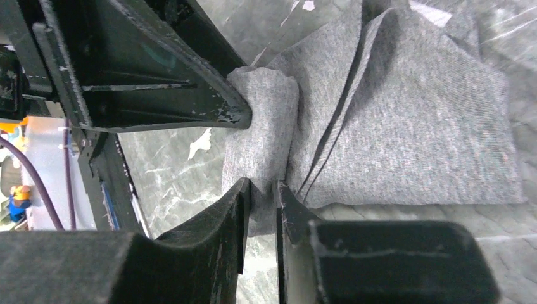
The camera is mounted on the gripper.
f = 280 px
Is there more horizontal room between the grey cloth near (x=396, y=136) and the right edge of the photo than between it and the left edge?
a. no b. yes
a
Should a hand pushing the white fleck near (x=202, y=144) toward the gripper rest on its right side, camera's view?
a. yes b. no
b
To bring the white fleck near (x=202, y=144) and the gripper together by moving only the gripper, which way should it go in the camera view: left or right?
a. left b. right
a
